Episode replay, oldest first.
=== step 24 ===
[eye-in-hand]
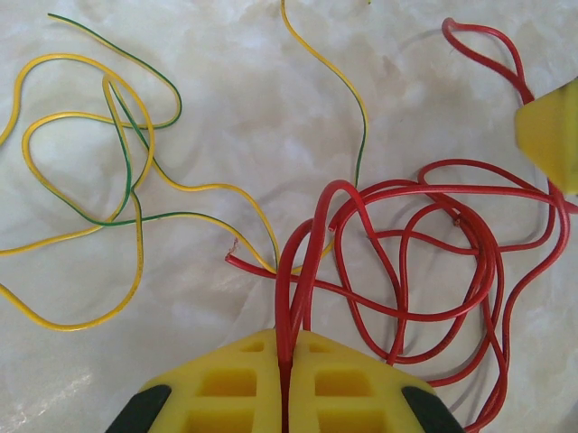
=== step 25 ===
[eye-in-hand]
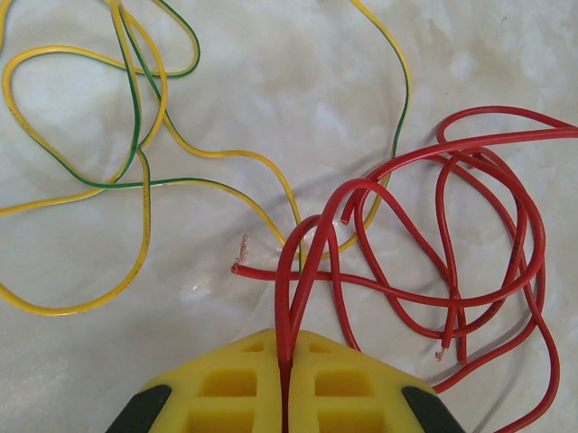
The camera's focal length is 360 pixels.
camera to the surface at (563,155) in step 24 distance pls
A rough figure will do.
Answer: Roughly 0.10m.
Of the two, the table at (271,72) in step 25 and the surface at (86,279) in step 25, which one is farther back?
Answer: The table at (271,72) in step 25.
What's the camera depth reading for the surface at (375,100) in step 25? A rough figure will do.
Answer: Roughly 0.15m.
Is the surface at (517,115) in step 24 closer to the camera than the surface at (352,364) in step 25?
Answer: No.
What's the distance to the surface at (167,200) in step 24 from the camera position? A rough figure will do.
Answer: Roughly 0.15m.
